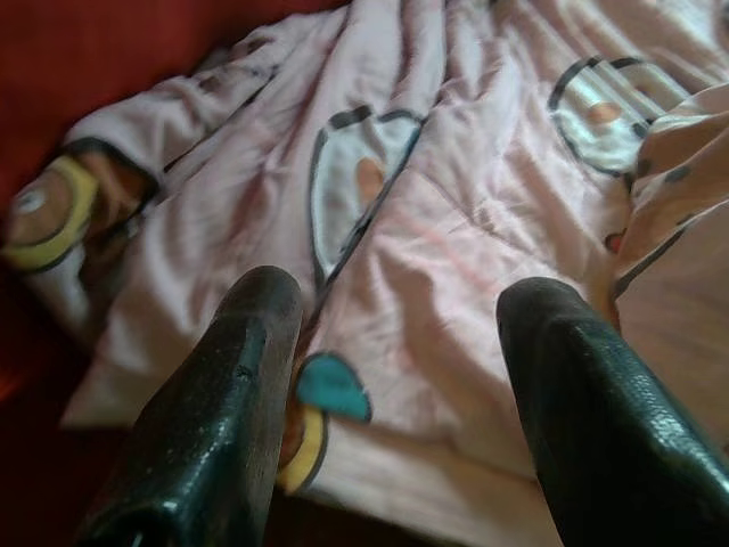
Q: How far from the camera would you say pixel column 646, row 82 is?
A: Around 46.5 cm.
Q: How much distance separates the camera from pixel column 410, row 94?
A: Around 37.2 cm.
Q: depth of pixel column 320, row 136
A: Around 31.4 cm.
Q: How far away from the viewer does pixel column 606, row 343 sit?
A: Around 6.8 cm.
